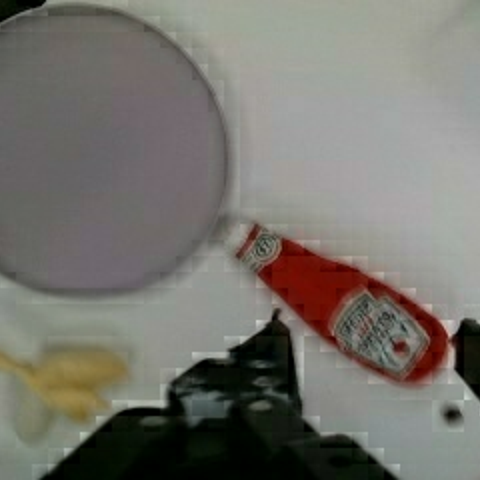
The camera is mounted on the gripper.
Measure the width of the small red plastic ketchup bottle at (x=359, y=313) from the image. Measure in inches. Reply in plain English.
A gripper closing on the small red plastic ketchup bottle at (x=359, y=313) needs an opening of about 2.4 inches.
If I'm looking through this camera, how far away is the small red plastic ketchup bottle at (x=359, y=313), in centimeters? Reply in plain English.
Along the camera's viewing axis, the small red plastic ketchup bottle at (x=359, y=313) is 50.5 centimeters out.
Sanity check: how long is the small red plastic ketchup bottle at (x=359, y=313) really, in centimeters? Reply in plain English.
Along its longest axis, the small red plastic ketchup bottle at (x=359, y=313) measures 20.3 centimeters.
